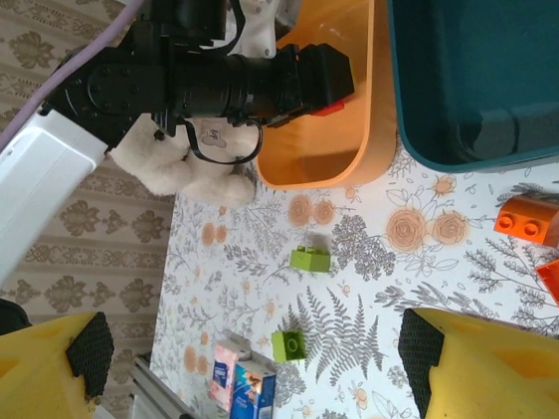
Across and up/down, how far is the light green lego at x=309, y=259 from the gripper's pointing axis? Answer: Right: 6.3 centimetres; down: 18.1 centimetres
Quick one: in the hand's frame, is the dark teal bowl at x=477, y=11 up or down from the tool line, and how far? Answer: Up: 6.3 centimetres
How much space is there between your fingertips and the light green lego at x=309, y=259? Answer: 33.1 centimetres
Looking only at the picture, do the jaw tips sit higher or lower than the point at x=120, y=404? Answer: Higher
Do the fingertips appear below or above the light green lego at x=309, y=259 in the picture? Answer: Below
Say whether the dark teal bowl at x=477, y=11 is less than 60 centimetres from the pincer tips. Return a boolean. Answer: True
